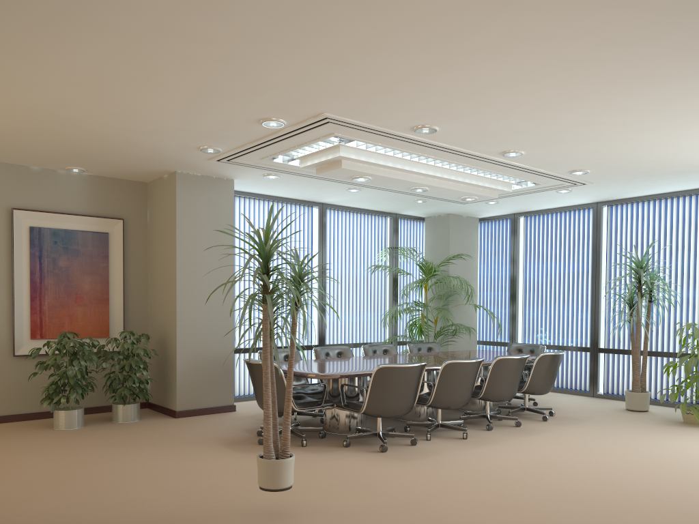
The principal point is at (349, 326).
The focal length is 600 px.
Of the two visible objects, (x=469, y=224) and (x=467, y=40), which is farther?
(x=469, y=224)

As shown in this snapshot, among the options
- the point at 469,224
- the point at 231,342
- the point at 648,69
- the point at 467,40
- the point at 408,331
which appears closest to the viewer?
the point at 467,40

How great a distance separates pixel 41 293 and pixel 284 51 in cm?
491

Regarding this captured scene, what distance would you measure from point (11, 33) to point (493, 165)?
4920 mm

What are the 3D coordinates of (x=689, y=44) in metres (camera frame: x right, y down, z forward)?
(2.11, -1.75, 3.74)

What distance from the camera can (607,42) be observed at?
147 inches

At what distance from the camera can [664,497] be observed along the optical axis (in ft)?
14.7

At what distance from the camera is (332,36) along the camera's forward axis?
3.66m

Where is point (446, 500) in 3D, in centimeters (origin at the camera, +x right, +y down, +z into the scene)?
(70, 126, 436)

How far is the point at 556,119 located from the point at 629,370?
522cm

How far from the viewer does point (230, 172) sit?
7454 millimetres

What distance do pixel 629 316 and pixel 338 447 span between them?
4.82 meters

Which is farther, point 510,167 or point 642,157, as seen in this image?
point 510,167

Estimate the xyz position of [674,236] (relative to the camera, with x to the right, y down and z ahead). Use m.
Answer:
(4.62, -1.28, 8.58)

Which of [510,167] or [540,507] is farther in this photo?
[510,167]

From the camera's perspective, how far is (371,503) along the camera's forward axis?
4.28 m

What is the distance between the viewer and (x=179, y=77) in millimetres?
4340

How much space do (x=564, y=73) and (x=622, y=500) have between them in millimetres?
3083

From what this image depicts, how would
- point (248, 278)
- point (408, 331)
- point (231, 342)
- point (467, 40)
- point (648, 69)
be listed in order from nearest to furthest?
point (467, 40) < point (648, 69) < point (231, 342) < point (248, 278) < point (408, 331)

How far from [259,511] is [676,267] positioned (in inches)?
285

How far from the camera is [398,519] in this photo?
3.96 m

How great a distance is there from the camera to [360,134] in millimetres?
5754

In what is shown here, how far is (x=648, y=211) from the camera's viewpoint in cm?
889
